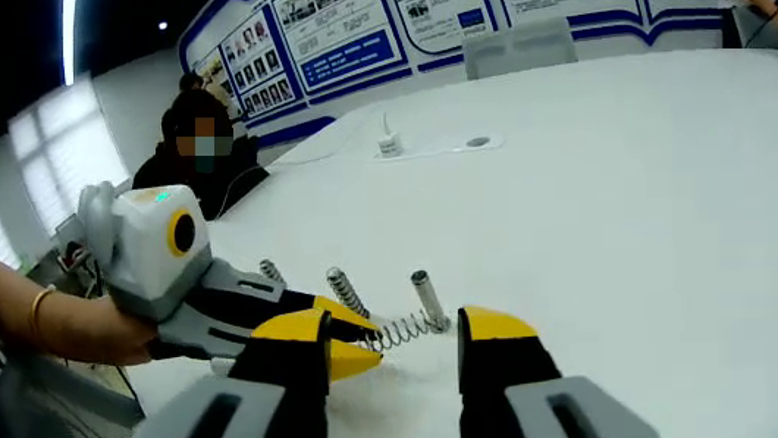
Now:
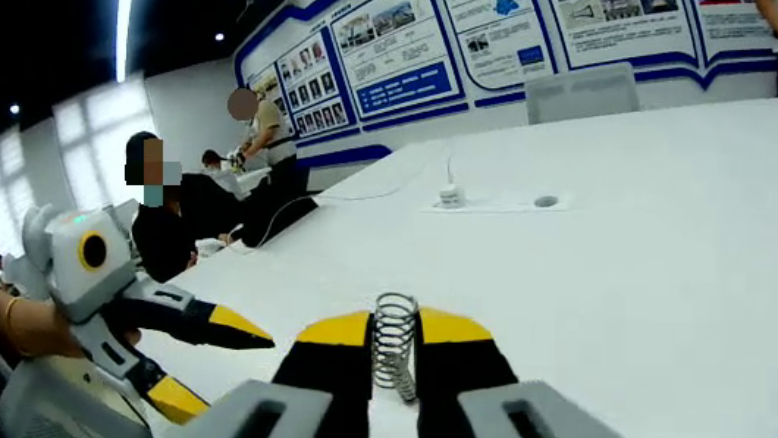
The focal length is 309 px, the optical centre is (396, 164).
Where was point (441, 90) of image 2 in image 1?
[383, 57]
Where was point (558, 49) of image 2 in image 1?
[498, 10]
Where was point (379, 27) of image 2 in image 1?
[320, 0]
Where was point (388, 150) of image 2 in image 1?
[333, 119]
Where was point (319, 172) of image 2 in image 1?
[271, 150]
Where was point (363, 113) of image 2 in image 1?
[308, 87]
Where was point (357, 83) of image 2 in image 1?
[301, 57]
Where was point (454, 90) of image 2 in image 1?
[396, 56]
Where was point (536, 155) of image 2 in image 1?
[472, 105]
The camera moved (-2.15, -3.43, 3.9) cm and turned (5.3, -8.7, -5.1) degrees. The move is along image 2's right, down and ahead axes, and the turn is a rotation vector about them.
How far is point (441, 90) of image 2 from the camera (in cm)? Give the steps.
Match in image 1: (383, 57)
Lens distortion: small
Without the rotation = (383, 57) rotated by (-5.3, 8.7, 5.1) degrees = (438, 89)
Shift in x = 438 - 441 = -3 px, too small to triangulate
Depth by eye ≈ 245.9 cm
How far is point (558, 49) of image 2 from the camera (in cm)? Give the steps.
Match in image 1: (498, 10)
Lens distortion: too large to triangulate
Depth by eye ≈ 176.9 cm
